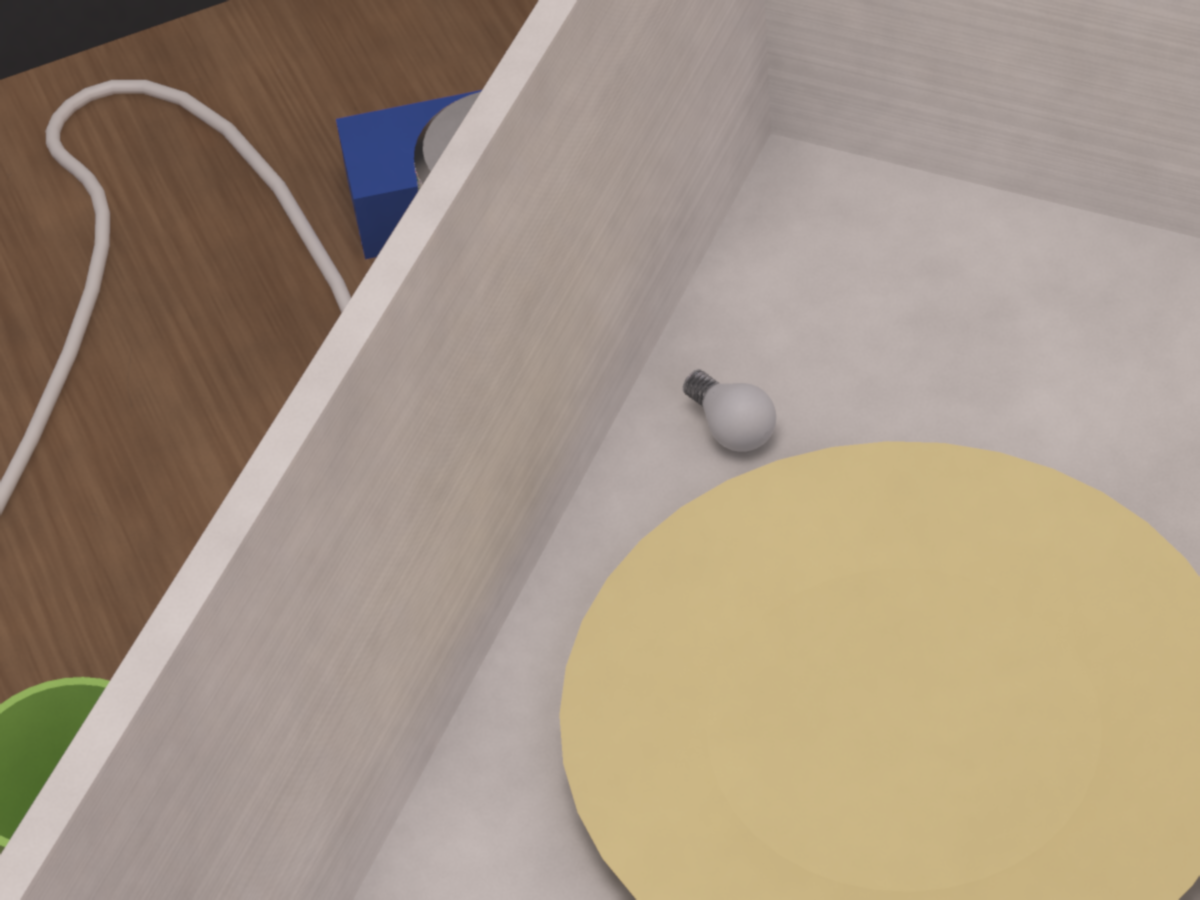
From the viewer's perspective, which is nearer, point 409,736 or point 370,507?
point 370,507

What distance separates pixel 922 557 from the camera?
1204mm

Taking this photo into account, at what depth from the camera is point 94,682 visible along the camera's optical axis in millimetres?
1087

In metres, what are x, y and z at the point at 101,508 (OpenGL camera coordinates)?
(-0.197, -0.023, -1.261)

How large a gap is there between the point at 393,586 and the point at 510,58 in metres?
0.184

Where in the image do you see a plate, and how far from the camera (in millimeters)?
(892, 689), 1168 millimeters

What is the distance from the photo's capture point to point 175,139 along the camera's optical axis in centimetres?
139.3

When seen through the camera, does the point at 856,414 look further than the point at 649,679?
Yes

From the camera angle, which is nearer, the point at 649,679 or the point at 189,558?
the point at 189,558

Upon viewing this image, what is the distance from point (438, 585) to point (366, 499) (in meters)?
0.092

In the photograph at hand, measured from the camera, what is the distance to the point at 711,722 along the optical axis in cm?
116.5

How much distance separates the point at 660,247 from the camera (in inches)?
49.75

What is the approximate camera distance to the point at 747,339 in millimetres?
1289

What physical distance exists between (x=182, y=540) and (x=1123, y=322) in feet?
1.260

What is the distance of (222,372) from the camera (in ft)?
4.275

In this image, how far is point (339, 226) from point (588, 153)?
0.223 meters

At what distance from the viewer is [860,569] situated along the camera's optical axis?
120.4 cm

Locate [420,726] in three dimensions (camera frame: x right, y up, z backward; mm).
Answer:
(-65, -99, -1150)
